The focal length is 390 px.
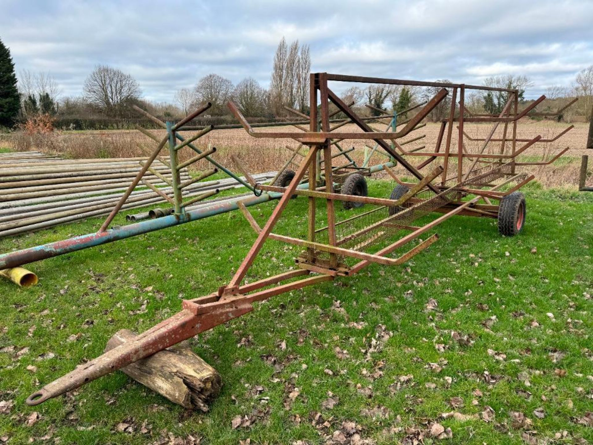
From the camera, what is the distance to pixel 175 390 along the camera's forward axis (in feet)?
10.4

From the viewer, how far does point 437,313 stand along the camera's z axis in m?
4.69

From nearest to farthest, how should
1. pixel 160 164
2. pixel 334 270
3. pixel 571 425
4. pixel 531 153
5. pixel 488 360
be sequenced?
pixel 571 425, pixel 488 360, pixel 334 270, pixel 160 164, pixel 531 153

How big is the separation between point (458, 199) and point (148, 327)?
553cm

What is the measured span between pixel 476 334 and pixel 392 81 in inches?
123

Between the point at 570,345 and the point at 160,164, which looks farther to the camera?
the point at 160,164

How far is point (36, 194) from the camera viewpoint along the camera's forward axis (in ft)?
29.7

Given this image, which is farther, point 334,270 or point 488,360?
point 334,270

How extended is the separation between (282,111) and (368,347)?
76.5 ft

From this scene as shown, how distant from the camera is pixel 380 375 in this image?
370cm

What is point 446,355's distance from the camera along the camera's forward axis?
3.92 metres

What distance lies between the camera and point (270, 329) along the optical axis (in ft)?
14.6

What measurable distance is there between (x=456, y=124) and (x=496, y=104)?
2789mm

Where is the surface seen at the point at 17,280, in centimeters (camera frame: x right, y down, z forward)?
(-376, 78, 532)

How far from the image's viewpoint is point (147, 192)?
9961mm

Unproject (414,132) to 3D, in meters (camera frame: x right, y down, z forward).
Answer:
(8.73, -6.67, 29.12)

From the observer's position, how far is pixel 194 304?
11.2 ft

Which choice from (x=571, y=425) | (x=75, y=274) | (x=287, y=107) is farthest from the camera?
(x=287, y=107)

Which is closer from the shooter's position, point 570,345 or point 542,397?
point 542,397

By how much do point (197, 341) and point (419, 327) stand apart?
2.44 m

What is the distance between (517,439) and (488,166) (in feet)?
23.1

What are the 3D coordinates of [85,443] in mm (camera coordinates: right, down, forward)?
(-1635, 1711, 3049)

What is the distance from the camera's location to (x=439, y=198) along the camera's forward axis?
20.2 ft
